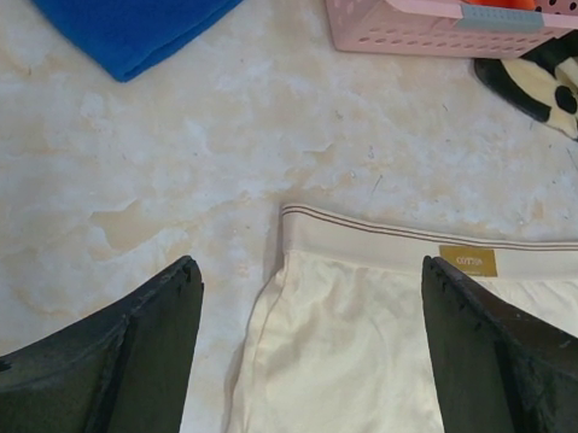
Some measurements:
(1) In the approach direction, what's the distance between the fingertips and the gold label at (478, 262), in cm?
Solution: 15.2 cm.
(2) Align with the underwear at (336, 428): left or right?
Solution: Right.
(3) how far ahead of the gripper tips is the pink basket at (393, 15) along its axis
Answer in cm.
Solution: 24.1 cm.
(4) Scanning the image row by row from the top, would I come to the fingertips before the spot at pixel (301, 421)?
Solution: Yes.
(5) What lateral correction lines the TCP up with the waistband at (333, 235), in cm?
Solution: 1.5 cm to the right.
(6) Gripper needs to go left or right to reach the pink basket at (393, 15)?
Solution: Right.
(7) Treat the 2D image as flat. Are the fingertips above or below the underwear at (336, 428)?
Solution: Above.
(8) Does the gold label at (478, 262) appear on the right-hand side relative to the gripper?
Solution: Yes.
